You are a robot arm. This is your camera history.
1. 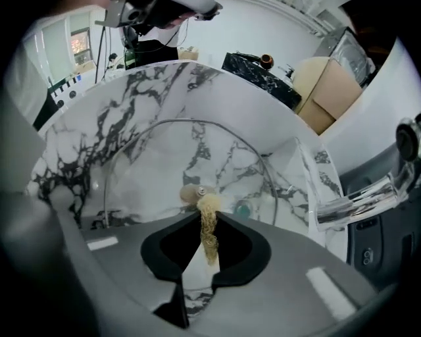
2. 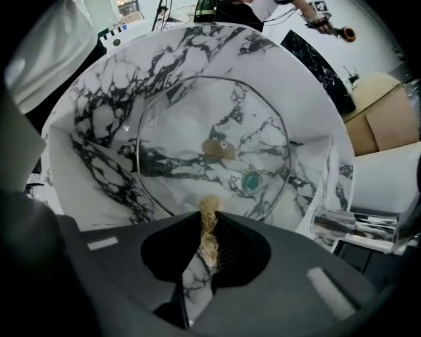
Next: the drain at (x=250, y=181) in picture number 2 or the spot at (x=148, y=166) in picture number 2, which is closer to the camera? The spot at (x=148, y=166) in picture number 2 sits closer.
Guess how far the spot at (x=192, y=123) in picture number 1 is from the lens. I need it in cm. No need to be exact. It's 29 cm away.
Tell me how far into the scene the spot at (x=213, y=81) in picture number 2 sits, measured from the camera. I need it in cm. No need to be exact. Somewhere near 24 cm.
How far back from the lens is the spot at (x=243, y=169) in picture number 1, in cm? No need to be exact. The spot at (x=243, y=169) in picture number 1 sits about 27 cm away.
